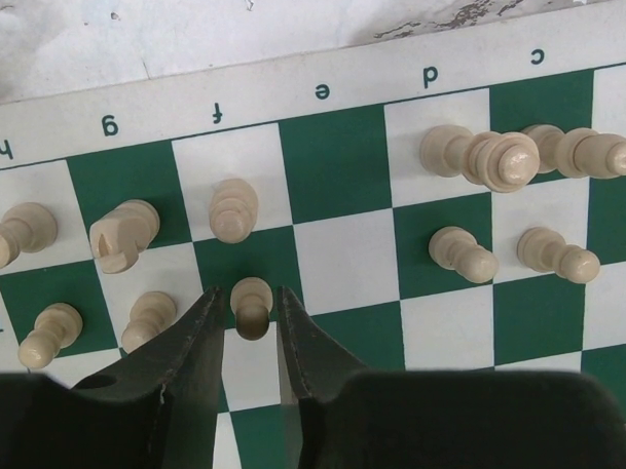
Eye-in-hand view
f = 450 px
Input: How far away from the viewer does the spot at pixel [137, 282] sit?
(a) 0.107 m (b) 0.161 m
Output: (b) 0.161 m
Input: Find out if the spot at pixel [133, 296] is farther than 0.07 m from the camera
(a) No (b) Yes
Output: (b) Yes
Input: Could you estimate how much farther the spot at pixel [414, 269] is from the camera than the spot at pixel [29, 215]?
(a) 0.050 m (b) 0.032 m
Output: (b) 0.032 m
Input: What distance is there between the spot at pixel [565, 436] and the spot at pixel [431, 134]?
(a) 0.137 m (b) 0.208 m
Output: (a) 0.137 m
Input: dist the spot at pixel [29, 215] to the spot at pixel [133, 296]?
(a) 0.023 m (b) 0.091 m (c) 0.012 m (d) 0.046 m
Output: (d) 0.046 m
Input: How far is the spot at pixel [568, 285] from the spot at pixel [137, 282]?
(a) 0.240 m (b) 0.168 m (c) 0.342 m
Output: (b) 0.168 m
